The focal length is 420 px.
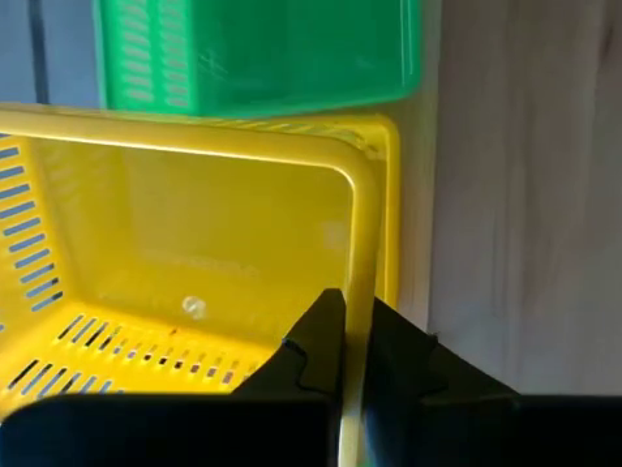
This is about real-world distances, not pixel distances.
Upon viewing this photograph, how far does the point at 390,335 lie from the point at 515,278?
0.639 ft

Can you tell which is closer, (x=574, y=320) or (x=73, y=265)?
(x=73, y=265)

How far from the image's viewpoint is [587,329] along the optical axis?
232 millimetres

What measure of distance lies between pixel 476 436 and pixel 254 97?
0.802 feet

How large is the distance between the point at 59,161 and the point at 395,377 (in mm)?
178

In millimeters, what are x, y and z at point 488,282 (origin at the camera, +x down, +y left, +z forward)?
(29, -105, 249)

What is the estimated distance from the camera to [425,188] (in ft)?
0.83

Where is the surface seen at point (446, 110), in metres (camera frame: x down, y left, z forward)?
(-0.072, -0.079, 0.245)

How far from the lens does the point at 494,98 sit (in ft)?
0.77

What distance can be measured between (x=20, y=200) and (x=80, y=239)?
0.097 feet

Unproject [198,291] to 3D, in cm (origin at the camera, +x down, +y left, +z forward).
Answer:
(2.6, 5.0, 19.0)

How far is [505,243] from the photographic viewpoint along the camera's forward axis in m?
0.24

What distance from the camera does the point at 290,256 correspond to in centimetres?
17.5

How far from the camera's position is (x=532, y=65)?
0.739ft

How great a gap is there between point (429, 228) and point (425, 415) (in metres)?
0.21

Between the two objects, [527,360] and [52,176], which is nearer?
[52,176]

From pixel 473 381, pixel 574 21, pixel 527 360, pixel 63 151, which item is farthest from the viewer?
pixel 527 360

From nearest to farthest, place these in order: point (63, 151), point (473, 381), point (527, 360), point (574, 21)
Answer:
point (473, 381), point (63, 151), point (574, 21), point (527, 360)

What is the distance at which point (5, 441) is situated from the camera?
3.5cm

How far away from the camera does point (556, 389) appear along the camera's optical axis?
0.24 meters

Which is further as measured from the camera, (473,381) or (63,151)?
(63,151)

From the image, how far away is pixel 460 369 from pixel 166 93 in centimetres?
23.5

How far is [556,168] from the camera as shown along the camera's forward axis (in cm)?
22.7
